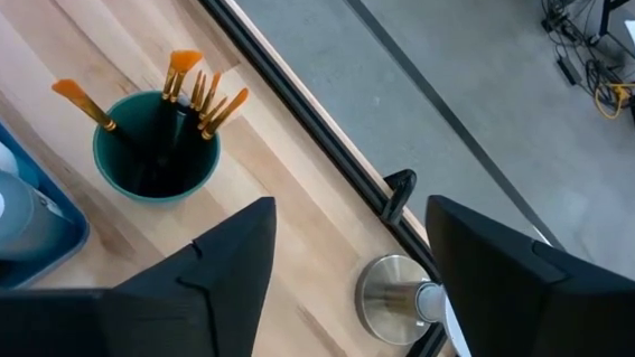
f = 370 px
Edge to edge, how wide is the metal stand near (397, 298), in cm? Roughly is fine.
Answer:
It measures about 10 cm.
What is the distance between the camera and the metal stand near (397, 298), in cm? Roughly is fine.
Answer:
40 cm, roughly.
